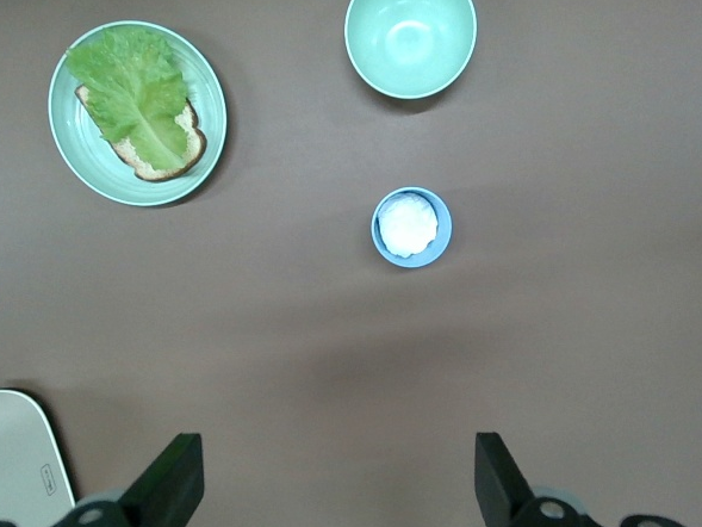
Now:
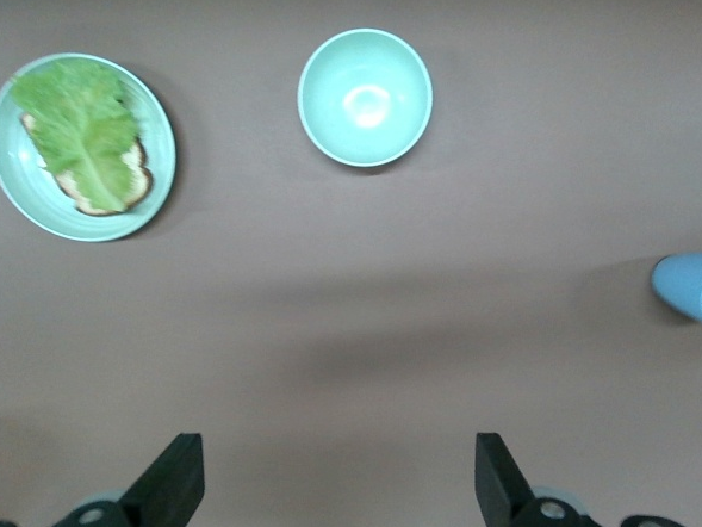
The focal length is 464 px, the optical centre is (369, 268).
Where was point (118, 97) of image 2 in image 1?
[167, 57]
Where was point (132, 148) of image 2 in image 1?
[185, 110]
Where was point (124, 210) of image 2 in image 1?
[183, 170]
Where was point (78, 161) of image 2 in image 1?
[134, 126]
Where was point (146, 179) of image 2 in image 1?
[199, 139]
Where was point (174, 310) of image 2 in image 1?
[237, 268]
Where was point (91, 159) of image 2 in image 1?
[147, 121]
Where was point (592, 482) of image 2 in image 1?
[667, 403]
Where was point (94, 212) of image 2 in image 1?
[153, 177]
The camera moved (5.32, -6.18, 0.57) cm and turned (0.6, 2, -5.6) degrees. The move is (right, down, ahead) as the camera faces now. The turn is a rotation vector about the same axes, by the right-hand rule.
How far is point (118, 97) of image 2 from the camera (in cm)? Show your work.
Match in image 1: (167, 57)
Lens distortion: small
Corrected for the turn = (167, 57) rotated by (-0.6, -2, 5.6) degrees = (170, 40)
Parallax in y = 40 − 97 = -57 px
Pixels from centre = 40 − 268 = -228 px
Depth = (focal length × move down − pixels from centre × move ahead) ÷ parallax = (464 × (-6.18) − (-228) × 0.57) ÷ (-57) = (-2867.52 − (-129.96)) ÷ (-57) = -2737.56 ÷ (-57) = 48.0 cm
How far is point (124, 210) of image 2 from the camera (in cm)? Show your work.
Match in image 1: (183, 170)
Lens distortion: small
Corrected for the turn = (183, 170) rotated by (-0.6, -2, 5.6) degrees = (175, 155)
Parallax in y = 155 − 210 = -55 px
Pixels from centre = 155 − 268 = -113 px
Depth = (focal length × move down − pixels from centre × move ahead) ÷ parallax = (464 × (-6.18) − (-113) × 0.57) ÷ (-55) = (-2867.52 − (-64.41)) ÷ (-55) = -2803.11 ÷ (-55) = 51.0 cm
